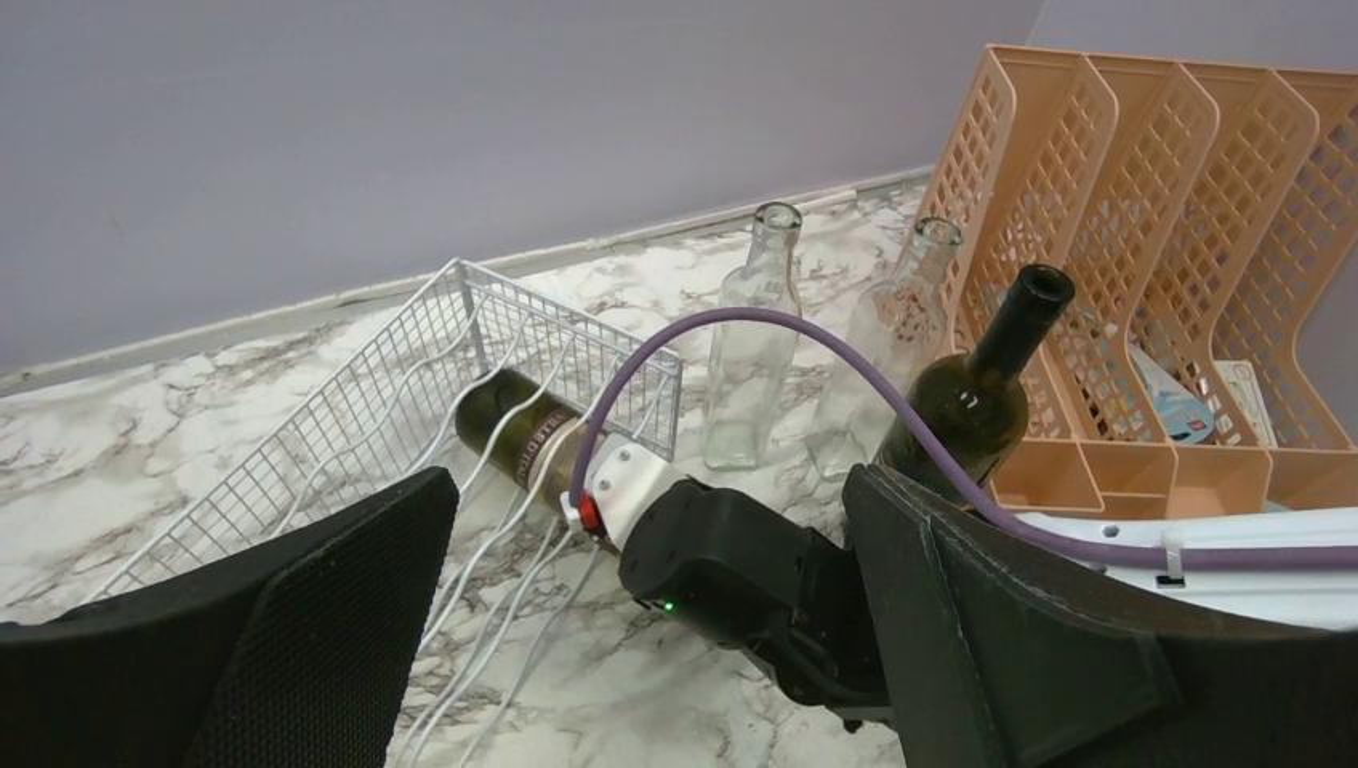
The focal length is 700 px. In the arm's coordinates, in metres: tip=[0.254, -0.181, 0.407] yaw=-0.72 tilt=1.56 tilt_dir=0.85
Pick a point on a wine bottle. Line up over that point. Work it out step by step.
Wine bottle: pixel (516, 429)
Where the gripper would land: below the picture
Gap right in the picture ≈ -0.090 m
Gap up in the picture ≈ 0.222 m
Picture right, in the arm's axes = (cos(yaw), sin(yaw)) = (cos(-0.72), sin(-0.72)) = (0.752, -0.659)
Picture up, in the arm's axes = (-sin(yaw), cos(yaw)) = (0.659, 0.752)
Move = gap right × picture right + gap up × picture up = -0.090 × (0.752, -0.659) + 0.222 × (0.659, 0.752) = (0.079, 0.226) m
Goal = tip + move = (0.254, -0.181) + (0.079, 0.226) = (0.333, 0.045) m
Length of the move = √(0.079² + 0.226²) = 0.239 m
Lined up before the move (within 0.02 m)? 0.239 ≥ 0.02, so no
